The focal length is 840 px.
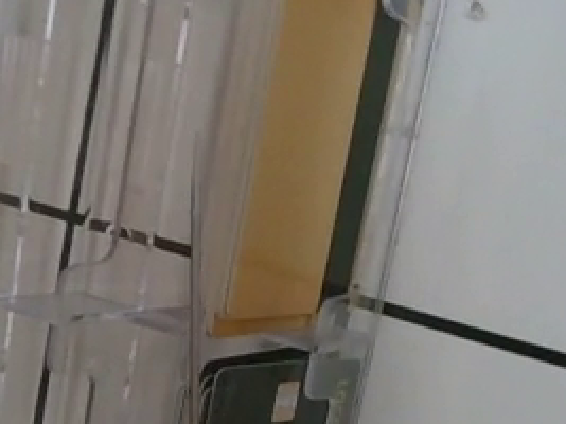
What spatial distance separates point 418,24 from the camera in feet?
0.758

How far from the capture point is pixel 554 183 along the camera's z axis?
0.221m

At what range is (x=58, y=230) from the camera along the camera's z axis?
283 millimetres

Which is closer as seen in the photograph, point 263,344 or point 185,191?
point 263,344

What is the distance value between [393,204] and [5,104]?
14.4 cm

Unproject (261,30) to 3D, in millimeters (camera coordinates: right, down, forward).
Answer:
(-5, -40, 190)

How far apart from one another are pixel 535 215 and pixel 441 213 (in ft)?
0.077

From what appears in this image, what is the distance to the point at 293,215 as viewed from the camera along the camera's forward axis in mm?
207

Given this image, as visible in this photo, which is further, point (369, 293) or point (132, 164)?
point (132, 164)

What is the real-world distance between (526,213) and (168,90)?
113 mm

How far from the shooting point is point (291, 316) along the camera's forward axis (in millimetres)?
217

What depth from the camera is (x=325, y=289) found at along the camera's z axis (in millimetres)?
225

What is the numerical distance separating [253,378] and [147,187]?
0.086m

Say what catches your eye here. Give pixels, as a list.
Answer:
- clear box (81, 251)

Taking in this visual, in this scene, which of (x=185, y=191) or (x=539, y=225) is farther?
(x=185, y=191)

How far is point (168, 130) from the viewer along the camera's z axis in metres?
0.265

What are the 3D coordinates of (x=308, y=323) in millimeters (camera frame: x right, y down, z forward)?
(6, 30, 223)

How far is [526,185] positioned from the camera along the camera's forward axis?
223mm
